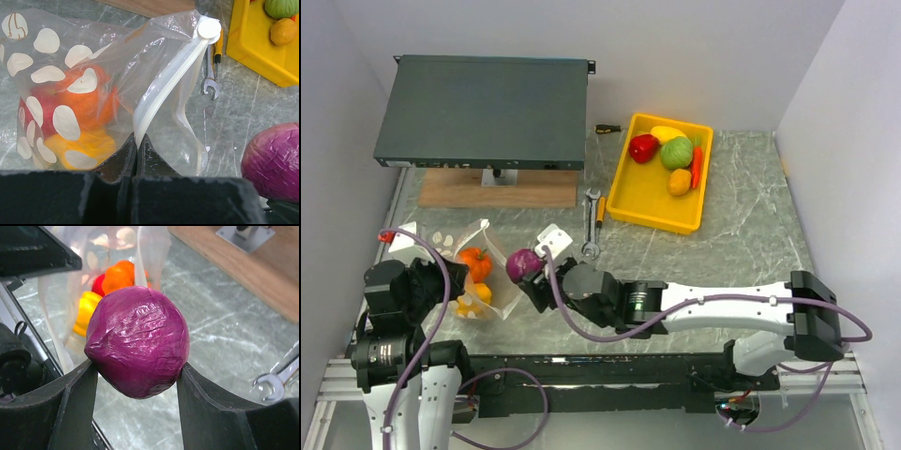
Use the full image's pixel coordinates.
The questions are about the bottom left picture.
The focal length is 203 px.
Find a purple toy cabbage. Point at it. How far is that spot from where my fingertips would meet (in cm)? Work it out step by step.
Where the fingertips would meet: at (137, 362), depth ≈ 14.9 cm
Purple toy cabbage: at (138, 339), depth ≈ 11.2 cm
Forward = object depth − fingertip depth = 11.2 − 14.9 = -3.7 cm
Right of the fingertips ≈ 0.2 cm
Down from the fingertips ≈ -1.7 cm
Distance = √(forward² + right² + down²) = √((-3.7)² + 0.2² + (-1.7)²) = 4.1 cm
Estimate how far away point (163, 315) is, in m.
0.12
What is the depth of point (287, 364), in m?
0.36
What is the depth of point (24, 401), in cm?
6.9
